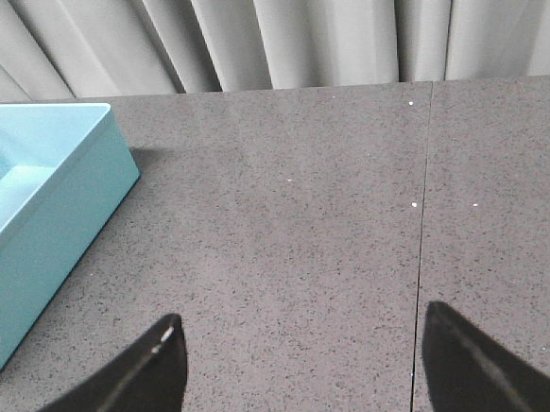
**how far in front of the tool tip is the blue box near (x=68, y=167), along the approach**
approximately 36.4 centimetres

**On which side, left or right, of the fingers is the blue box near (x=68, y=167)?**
left

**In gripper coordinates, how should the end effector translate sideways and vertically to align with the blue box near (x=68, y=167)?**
left by 24.1 centimetres / down by 5.1 centimetres

